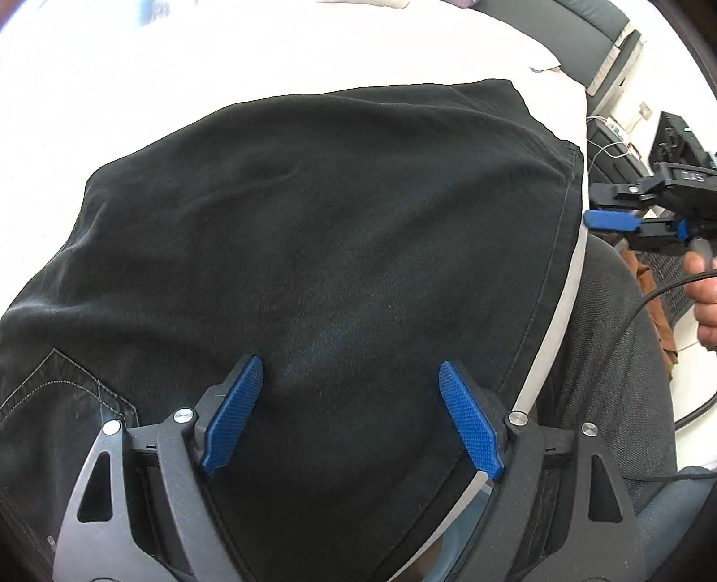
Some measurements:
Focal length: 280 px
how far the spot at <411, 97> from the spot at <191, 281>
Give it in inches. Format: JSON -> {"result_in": 8.3}
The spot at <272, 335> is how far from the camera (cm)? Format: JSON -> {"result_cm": 11.7}
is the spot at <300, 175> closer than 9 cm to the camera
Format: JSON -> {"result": false}
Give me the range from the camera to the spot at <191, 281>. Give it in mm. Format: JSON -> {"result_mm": 116}
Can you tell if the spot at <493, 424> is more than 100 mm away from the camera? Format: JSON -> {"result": false}
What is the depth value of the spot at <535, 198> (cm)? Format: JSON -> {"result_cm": 16.7}
